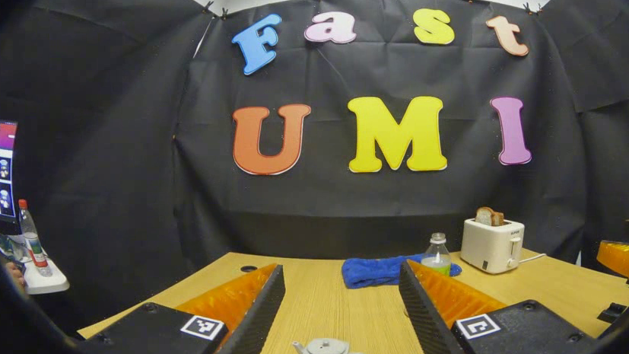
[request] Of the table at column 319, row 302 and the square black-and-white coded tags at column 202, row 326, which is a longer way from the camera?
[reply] The table.
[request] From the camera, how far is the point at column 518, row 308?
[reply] 0.056 m.
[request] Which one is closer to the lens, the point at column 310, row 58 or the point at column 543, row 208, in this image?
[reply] The point at column 543, row 208.
